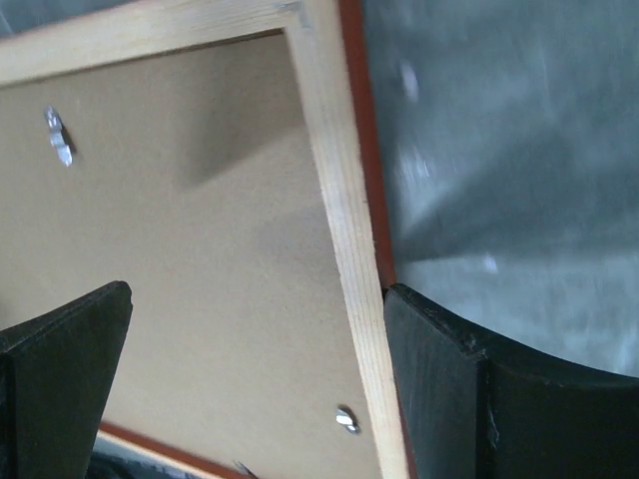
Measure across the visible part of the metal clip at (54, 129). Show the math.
True size ≈ 2.7 cm
Endpoints: (46, 107), (68, 165)
Size in pixels = √((68 − 46)² + (165 − 107)²) = 62 px
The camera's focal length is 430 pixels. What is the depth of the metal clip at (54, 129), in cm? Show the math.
Distance = focal length × true size / size in pixels = 430 × 2.7 / 62 = 18.7 cm
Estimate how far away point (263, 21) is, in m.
0.119
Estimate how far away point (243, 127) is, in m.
0.148
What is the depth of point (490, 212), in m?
0.133
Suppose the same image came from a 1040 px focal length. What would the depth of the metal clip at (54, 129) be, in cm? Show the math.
Distance = focal length × true size / size in pixels = 1040 × 2.7 / 62 = 45.3 cm
